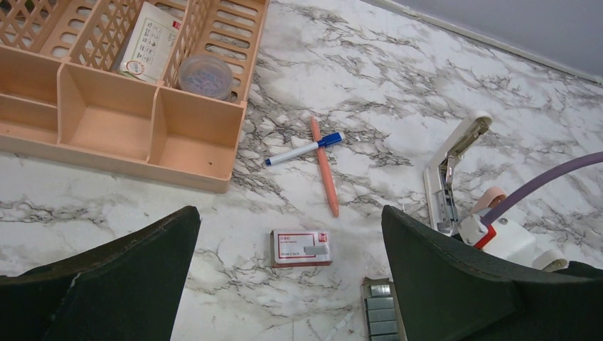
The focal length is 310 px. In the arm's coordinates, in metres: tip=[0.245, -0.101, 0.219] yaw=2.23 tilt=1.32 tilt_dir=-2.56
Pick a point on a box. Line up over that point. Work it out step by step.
Box: pixel (300, 248)
Where the gripper would land: (238, 271)
Gap right in the image ≈ 0.064 m
Gap up in the image ≈ 0.025 m
Image right, in the arm's axes = (cos(yaw), sin(yaw)) = (cos(2.23), sin(2.23)) = (-0.612, 0.790)
Image up, in the arm's axes = (-sin(yaw), cos(yaw)) = (-0.790, -0.612)
Move = gap right * image right + gap up * image up = 0.064 * (-0.612, 0.790) + 0.025 * (-0.790, -0.612) = (-0.059, 0.035) m
Goal = tip + move = (0.245, -0.101) + (-0.059, 0.035) = (0.186, -0.066) m
Distance to move = sqrt((-0.059)^2 + 0.035^2) = 0.069 m
Lined up already (within 0.02 m)? 0.069 >= 0.02, so no
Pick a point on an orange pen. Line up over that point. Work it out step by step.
Orange pen: pixel (323, 163)
Where the gripper would land: (238, 271)
Gap right in the image ≈ 0.095 m
Gap up in the image ≈ 0.138 m
Image right, in the arm's axes = (cos(yaw), sin(yaw)) = (cos(2.23), sin(2.23)) = (-0.612, 0.790)
Image up, in the arm's axes = (-sin(yaw), cos(yaw)) = (-0.790, -0.612)
Move = gap right * image right + gap up * image up = 0.095 * (-0.612, 0.790) + 0.138 * (-0.790, -0.612) = (-0.167, -0.009) m
Goal = tip + move = (0.245, -0.101) + (-0.167, -0.009) = (0.078, -0.110) m
Distance to move = sqrt((-0.167)^2 + (-0.009)^2) = 0.167 m
Lined up already (within 0.02 m)? 0.167 >= 0.02, so no
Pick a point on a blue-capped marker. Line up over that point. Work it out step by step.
Blue-capped marker: pixel (331, 138)
Where the gripper would land: (238, 271)
Gap right in the image ≈ 0.102 m
Gap up in the image ≈ 0.166 m
Image right, in the arm's axes = (cos(yaw), sin(yaw)) = (cos(2.23), sin(2.23)) = (-0.612, 0.790)
Image up, in the arm's axes = (-sin(yaw), cos(yaw)) = (-0.790, -0.612)
Move = gap right * image right + gap up * image up = 0.102 * (-0.612, 0.790) + 0.166 * (-0.790, -0.612) = (-0.194, -0.021) m
Goal = tip + move = (0.245, -0.101) + (-0.194, -0.021) = (0.051, -0.122) m
Distance to move = sqrt((-0.194)^2 + (-0.021)^2) = 0.195 m
Lined up already (within 0.02 m)? 0.195 >= 0.02, so no
